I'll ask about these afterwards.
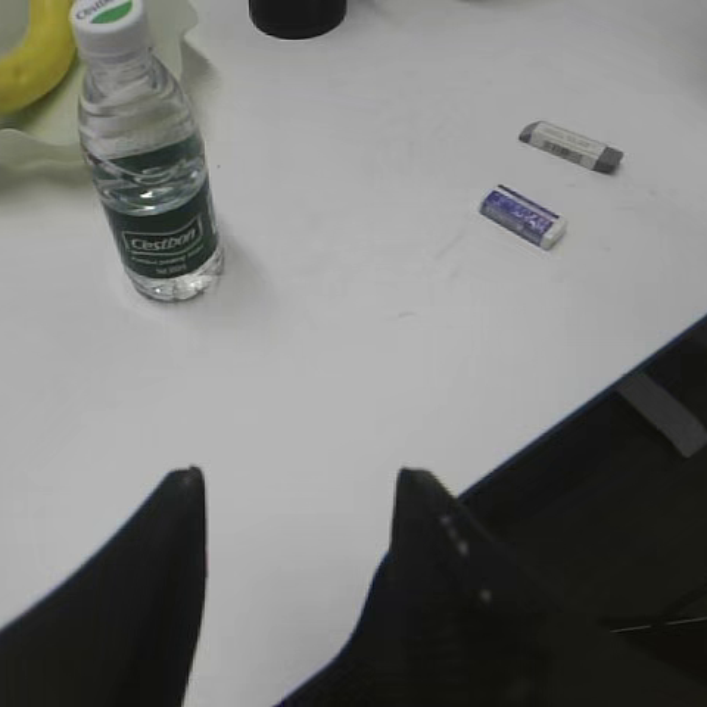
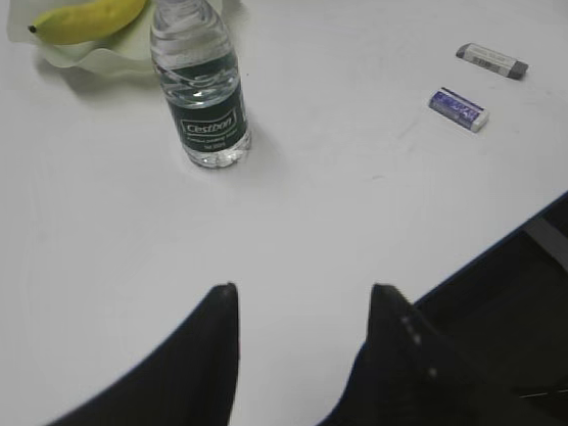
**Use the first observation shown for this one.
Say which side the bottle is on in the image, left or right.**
left

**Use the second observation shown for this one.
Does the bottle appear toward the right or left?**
left

